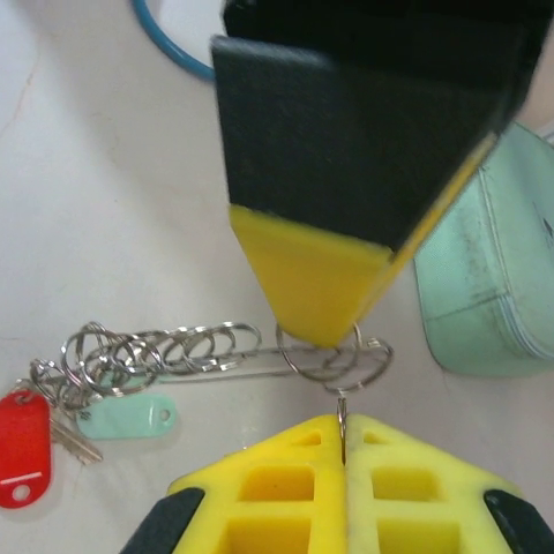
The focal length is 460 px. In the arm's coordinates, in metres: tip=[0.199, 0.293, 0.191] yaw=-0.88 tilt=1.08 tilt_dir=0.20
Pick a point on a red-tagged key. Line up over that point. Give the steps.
Red-tagged key: at (19, 453)
Spot straight below the gripper: (96, 460)
Gap right in the image ≈ -0.034 m
Gap up in the image ≈ 0.002 m
Image right, in the arm's axes = (cos(yaw), sin(yaw)) = (cos(-0.88), sin(-0.88)) = (0.637, -0.771)
Image up, in the arm's axes = (-sin(yaw), cos(yaw)) = (0.771, 0.637)
Move = gap right × image right + gap up × image up = -0.034 × (0.637, -0.771) + 0.002 × (0.771, 0.637) = (-0.020, 0.027) m
Goal = tip + move = (0.199, 0.293) + (-0.020, 0.027) = (0.179, 0.320) m
Length of the move = √((-0.020)² + 0.027²) = 0.034 m
Lined up before the move (within 0.02 m)? 0.034 ≥ 0.02, so no
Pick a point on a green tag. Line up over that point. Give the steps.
Green tag: at (126, 417)
Spot straight below the gripper: (96, 460)
Gap right in the image ≈ 0.009 m
Gap up in the image ≈ 0.021 m
Image right, in the arm's axes = (cos(yaw), sin(yaw)) = (cos(-0.88), sin(-0.88)) = (0.637, -0.771)
Image up, in the arm's axes = (-sin(yaw), cos(yaw)) = (0.771, 0.637)
Move = gap right × image right + gap up × image up = 0.009 × (0.637, -0.771) + 0.021 × (0.771, 0.637) = (0.022, 0.006) m
Goal = tip + move = (0.199, 0.293) + (0.022, 0.006) = (0.221, 0.299) m
Length of the move = √(0.022² + 0.006²) = 0.023 m
Lined up before the move (within 0.02 m)? 0.023 ≥ 0.02, so no
